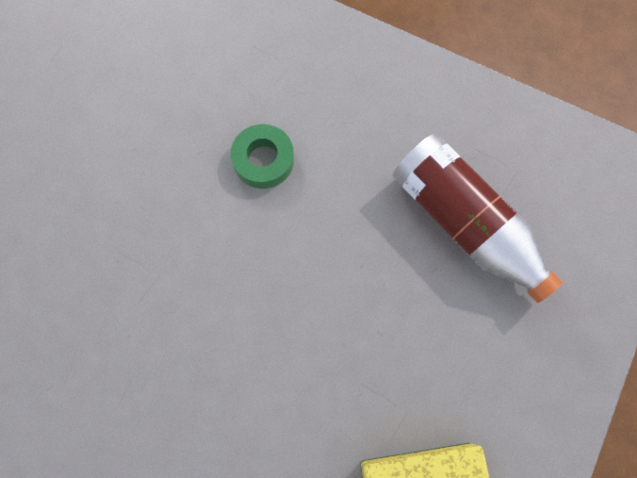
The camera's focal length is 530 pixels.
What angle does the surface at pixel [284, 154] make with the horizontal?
0°
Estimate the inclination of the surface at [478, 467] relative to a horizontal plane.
0°
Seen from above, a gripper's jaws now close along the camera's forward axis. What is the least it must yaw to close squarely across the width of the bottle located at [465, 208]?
49°
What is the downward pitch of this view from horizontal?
74°
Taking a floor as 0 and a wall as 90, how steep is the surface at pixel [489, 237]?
32°
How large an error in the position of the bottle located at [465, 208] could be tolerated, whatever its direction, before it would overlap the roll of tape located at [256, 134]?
10.3 cm
